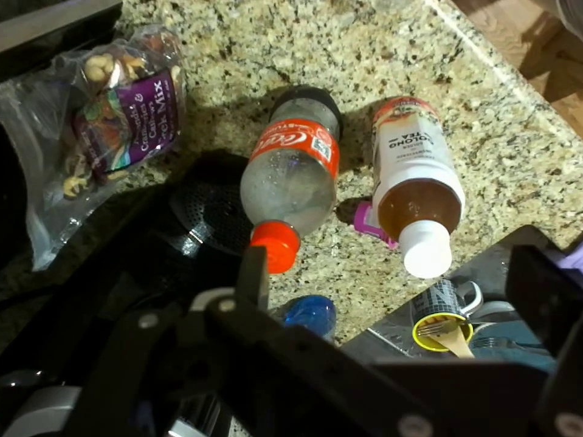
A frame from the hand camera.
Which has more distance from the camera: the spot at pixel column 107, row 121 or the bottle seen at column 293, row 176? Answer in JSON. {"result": "spot at pixel column 107, row 121"}
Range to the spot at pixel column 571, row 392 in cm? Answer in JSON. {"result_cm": 7.4}
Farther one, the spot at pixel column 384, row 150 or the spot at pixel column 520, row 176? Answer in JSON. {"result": "spot at pixel column 520, row 176"}
